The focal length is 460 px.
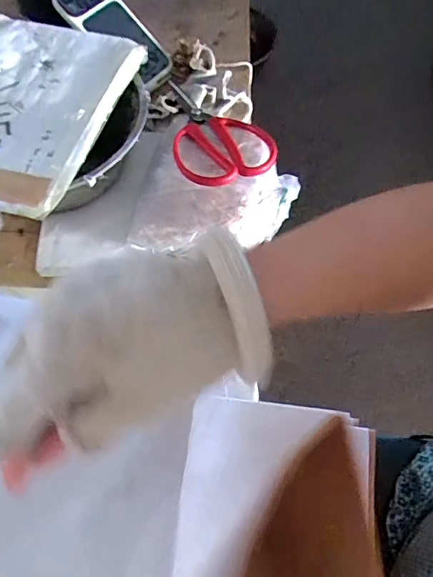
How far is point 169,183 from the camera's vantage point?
1.424 ft

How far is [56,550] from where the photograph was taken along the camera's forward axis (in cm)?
30.7

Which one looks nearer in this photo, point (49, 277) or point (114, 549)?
point (114, 549)

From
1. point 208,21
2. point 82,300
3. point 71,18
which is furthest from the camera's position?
point 208,21

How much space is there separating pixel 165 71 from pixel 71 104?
172mm

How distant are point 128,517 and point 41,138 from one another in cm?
33.7

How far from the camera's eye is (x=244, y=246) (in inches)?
17.22

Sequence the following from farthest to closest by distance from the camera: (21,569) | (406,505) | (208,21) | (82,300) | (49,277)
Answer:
(208,21) > (49,277) > (406,505) > (21,569) > (82,300)

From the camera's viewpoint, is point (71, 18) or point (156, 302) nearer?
point (156, 302)

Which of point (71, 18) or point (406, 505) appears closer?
point (406, 505)

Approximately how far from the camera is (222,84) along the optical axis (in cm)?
49.7

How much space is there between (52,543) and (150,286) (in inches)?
8.83

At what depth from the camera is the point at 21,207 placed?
0.396 meters

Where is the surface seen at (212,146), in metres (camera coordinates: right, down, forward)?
(-0.004, -0.139, 0.447)

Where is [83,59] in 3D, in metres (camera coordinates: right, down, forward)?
(-0.140, -0.241, 0.481)

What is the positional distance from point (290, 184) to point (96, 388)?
13.52 inches

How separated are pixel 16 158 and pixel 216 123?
0.195 meters

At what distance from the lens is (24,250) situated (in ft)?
1.557

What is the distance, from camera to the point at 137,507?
1.028 feet

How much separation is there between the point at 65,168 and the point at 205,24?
59.5 cm

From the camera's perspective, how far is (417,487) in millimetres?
417

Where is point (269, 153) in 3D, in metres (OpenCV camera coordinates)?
(0.051, -0.128, 0.434)

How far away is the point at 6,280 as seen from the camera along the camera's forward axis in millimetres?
460
